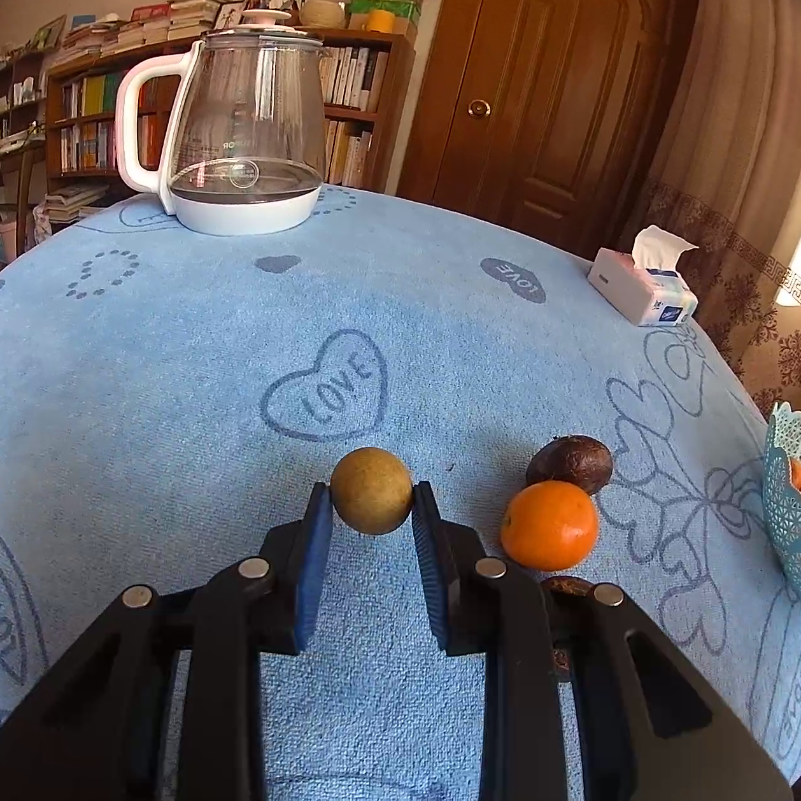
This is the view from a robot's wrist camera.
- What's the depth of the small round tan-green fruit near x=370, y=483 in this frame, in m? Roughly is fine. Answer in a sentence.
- The small round tan-green fruit near x=370, y=483 has a depth from the camera of 0.11 m.
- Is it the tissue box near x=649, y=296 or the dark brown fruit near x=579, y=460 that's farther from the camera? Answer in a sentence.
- Checking the tissue box near x=649, y=296 against the dark brown fruit near x=579, y=460, the farther from the camera turns out to be the tissue box.
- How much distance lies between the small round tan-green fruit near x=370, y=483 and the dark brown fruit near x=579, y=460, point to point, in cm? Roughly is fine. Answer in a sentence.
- Between the small round tan-green fruit near x=370, y=483 and the dark brown fruit near x=579, y=460, the distance is 9 cm.
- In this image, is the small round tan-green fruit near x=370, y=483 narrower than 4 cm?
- yes
